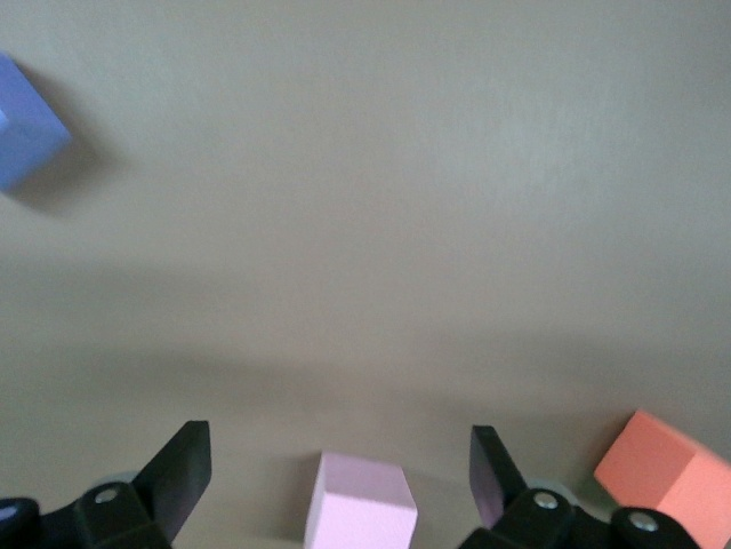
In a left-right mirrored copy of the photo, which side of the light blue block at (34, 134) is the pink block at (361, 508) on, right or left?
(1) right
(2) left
(2)
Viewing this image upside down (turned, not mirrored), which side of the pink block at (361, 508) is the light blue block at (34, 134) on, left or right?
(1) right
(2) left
(1)
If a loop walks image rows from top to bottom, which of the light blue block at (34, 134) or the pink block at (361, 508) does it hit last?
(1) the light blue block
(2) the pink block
(2)
